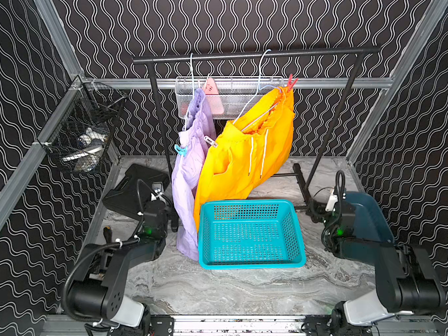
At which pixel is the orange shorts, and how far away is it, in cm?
(248, 152), 80.1 cm
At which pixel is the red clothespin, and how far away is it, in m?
(291, 84), 0.791 m
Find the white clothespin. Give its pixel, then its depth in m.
(206, 138), 0.629 m
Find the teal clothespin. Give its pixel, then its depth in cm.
(180, 150), 57.5 cm
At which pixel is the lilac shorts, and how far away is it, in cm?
(185, 168), 62.7 cm
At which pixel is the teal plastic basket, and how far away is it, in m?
(234, 234), 0.972 m
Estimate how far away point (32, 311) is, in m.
0.719
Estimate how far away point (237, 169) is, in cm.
82.4
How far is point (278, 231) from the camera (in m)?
0.974
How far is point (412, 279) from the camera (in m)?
0.451
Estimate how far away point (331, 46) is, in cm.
87.0
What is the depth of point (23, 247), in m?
0.688
